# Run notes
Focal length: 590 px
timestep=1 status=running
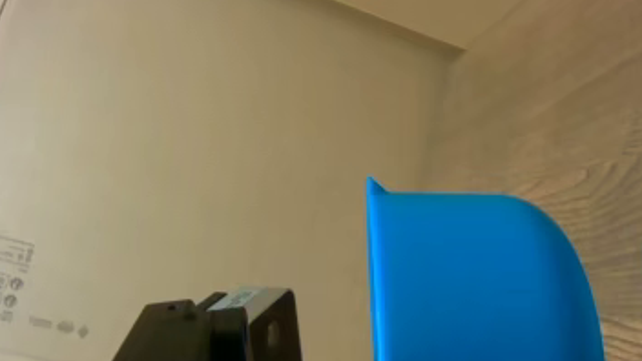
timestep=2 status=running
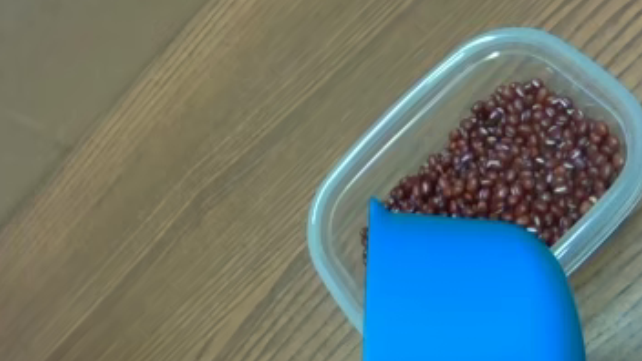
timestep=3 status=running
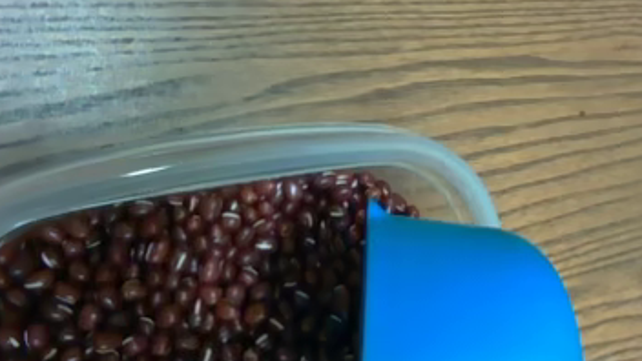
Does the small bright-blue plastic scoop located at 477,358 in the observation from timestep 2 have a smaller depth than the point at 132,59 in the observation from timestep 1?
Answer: yes
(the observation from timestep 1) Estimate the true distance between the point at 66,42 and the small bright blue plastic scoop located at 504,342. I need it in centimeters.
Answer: 82.5
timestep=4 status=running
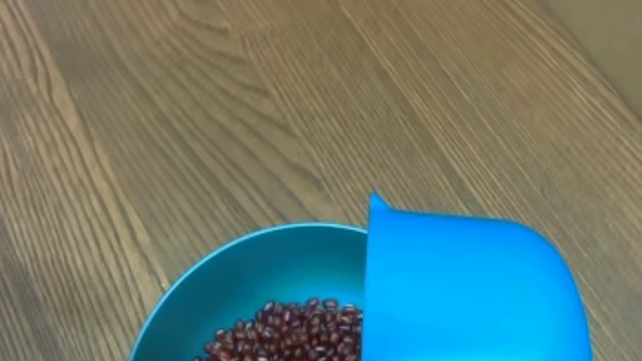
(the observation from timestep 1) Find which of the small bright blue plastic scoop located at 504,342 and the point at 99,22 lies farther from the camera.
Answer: point at 99,22
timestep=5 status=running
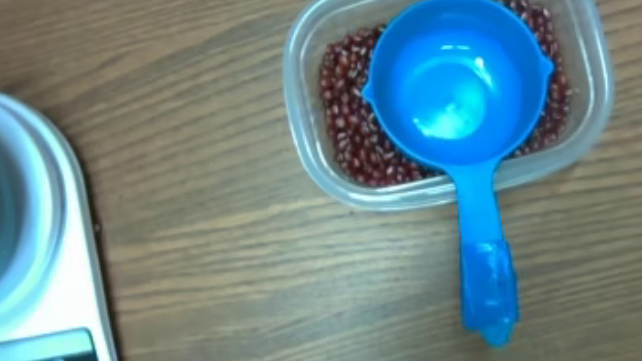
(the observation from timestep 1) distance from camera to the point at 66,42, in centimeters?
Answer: 81.9
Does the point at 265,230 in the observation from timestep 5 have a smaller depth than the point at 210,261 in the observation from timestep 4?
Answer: no
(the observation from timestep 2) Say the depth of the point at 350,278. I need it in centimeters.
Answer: 28.8
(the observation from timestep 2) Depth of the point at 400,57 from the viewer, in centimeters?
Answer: 40.3
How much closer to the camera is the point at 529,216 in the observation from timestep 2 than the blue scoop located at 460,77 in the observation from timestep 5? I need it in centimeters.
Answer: 5.0
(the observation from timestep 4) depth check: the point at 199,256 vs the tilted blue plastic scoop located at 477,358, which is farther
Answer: point at 199,256
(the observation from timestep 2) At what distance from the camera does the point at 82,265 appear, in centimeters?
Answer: 49.3
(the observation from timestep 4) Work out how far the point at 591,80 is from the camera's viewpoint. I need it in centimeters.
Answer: 46.8
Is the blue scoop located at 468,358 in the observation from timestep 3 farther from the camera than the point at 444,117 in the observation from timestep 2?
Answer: no
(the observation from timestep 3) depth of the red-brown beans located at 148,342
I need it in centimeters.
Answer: 16.4
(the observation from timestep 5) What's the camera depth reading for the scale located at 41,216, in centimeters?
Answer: 36.3
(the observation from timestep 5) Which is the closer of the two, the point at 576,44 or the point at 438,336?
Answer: point at 576,44
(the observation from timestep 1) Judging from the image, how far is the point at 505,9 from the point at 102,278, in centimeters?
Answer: 62.8
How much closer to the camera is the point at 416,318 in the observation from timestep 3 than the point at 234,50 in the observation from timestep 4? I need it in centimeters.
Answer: 36.0
